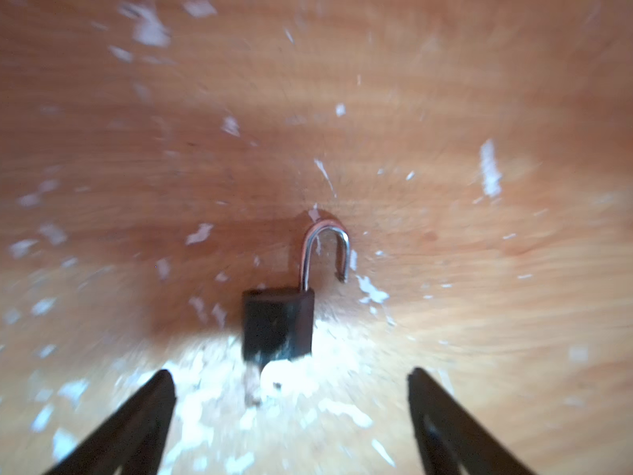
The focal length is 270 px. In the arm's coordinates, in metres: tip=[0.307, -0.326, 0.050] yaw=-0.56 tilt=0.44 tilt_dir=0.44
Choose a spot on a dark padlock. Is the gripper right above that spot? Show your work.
Dark padlock: at (278, 311)
Going straight down, the gripper lands at: (273, 350)
Gap right in the picture ≈ 0.003 m
Gap up in the picture ≈ 0.016 m
Picture right, in the arm's axes = (cos(yaw), sin(yaw)) = (cos(-0.56), sin(-0.56)) = (0.847, -0.531)
Picture up, in the arm's axes = (-sin(yaw), cos(yaw)) = (0.531, 0.847)
Move = gap right · picture right + gap up · picture up = 0.003 · (0.847, -0.531) + 0.016 · (0.531, 0.847) = (0.011, 0.012) m
New position = tip + move = (0.307, -0.326) + (0.011, 0.012) = (0.318, -0.314) m
Distance to move = √(0.011² + 0.012²) = 0.016 m
Lined up (within 0.02 m)? 0.016 < 0.02, so yes
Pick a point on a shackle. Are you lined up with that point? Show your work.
Shackle: at (323, 224)
Going straight down, the gripper lands at: (273, 350)
Gap right in the picture ≈ 0.027 m
Gap up in the picture ≈ 0.049 m
Picture right, in the arm's axes = (cos(yaw), sin(yaw)) = (cos(-0.56), sin(-0.56)) = (0.847, -0.531)
Picture up, in the arm's axes = (-sin(yaw), cos(yaw)) = (0.531, 0.847)
Move = gap right · picture right + gap up · picture up = 0.027 · (0.847, -0.531) + 0.049 · (0.531, 0.847) = (0.049, 0.027) m
New position = tip + move = (0.307, -0.326) + (0.049, 0.027) = (0.356, -0.299) m
Distance to move = √(0.049² + 0.027²) = 0.056 m
Lined up (within 0.02 m)? 0.056 ≥ 0.02, so no
